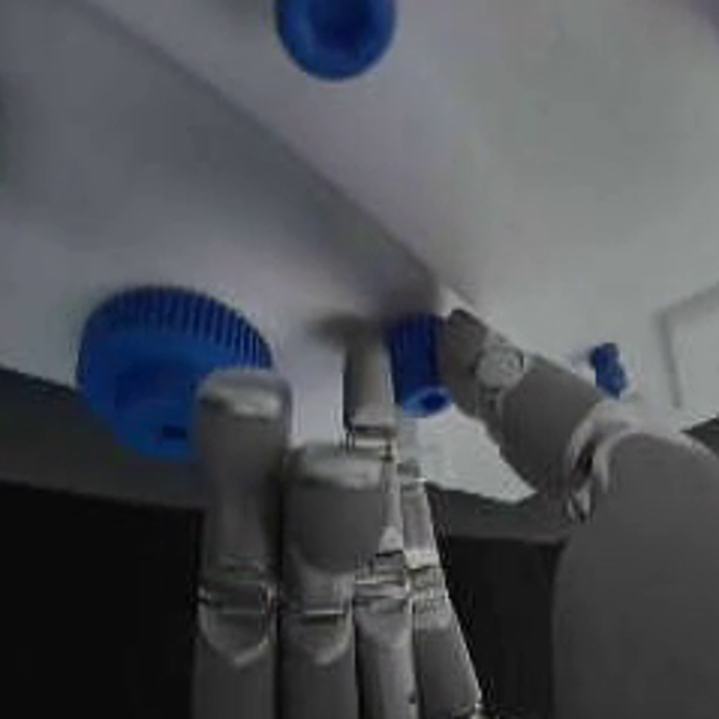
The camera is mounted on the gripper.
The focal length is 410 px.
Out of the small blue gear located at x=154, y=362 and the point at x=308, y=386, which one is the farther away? The point at x=308, y=386
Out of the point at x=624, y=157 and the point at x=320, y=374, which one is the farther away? The point at x=320, y=374
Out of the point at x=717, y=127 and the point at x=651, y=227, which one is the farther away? The point at x=651, y=227
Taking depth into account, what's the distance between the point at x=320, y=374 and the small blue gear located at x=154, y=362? ~0.059m
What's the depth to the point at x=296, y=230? ~0.102m
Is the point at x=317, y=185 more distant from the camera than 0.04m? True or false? True
